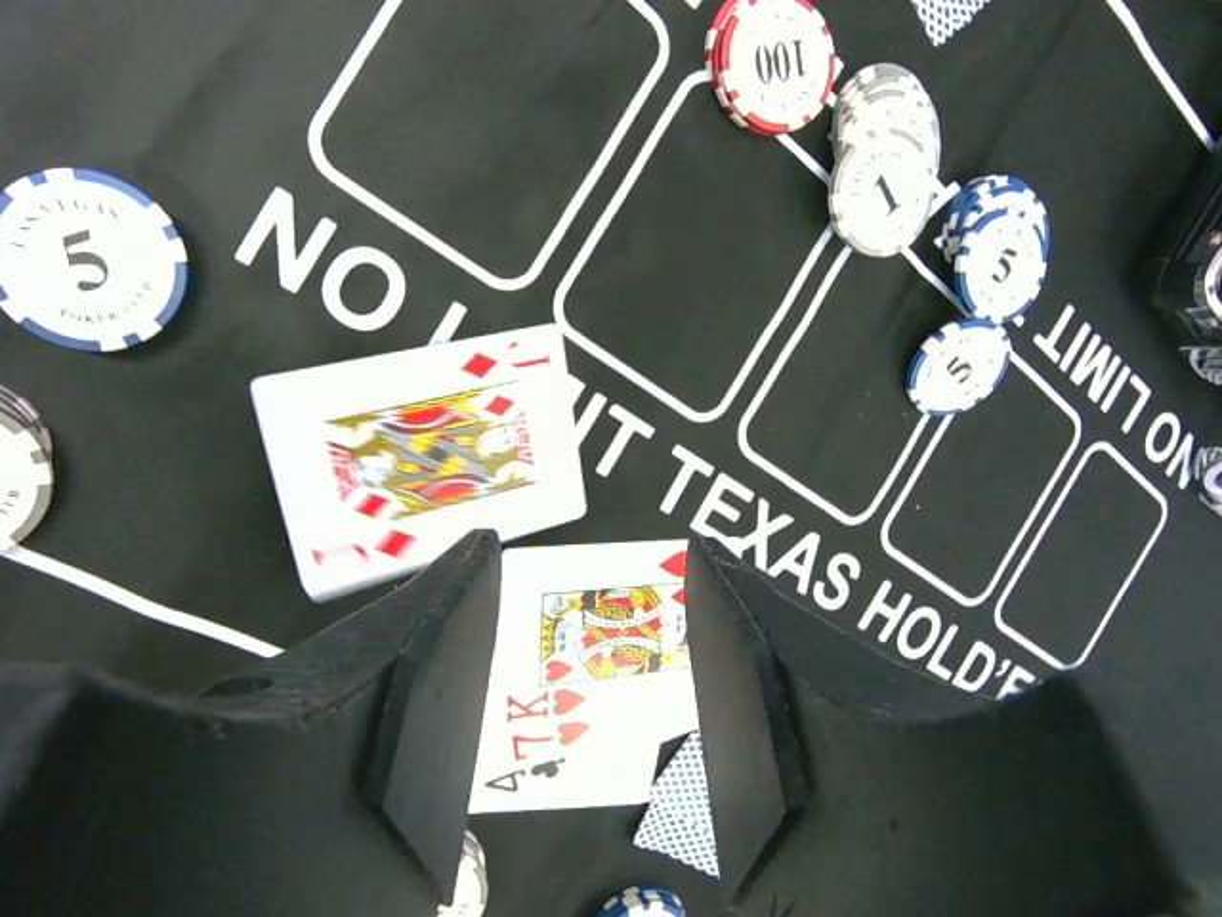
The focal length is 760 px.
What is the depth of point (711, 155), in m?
0.234
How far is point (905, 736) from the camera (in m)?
0.045
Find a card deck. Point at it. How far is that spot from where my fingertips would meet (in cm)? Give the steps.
Where the fingertips would meet: at (592, 550), depth ≈ 14.9 cm
Card deck: at (409, 449), depth ≈ 22.0 cm
Forward = object depth - fingertip depth = 22.0 - 14.9 = 7.1 cm
Right of the fingertips ≈ -5.5 cm
Down from the fingertips ≈ -2.0 cm
Distance = sqrt(forward^2 + right^2 + down^2) = sqrt(7.1^2 + (-5.5)^2 + (-2.0)^2) = 9.2 cm
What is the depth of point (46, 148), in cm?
17.5
